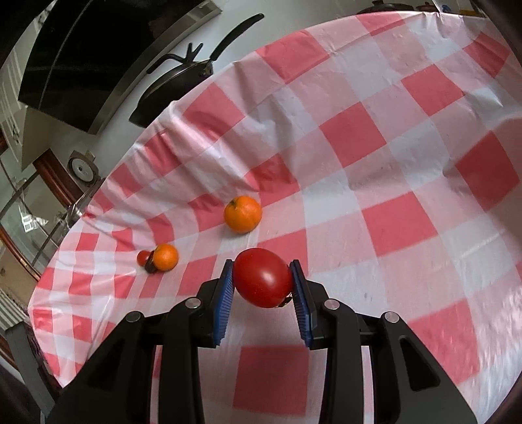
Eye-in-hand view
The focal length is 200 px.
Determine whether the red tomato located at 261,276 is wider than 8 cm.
no
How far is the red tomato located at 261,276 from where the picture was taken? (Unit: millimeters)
approximately 102 mm
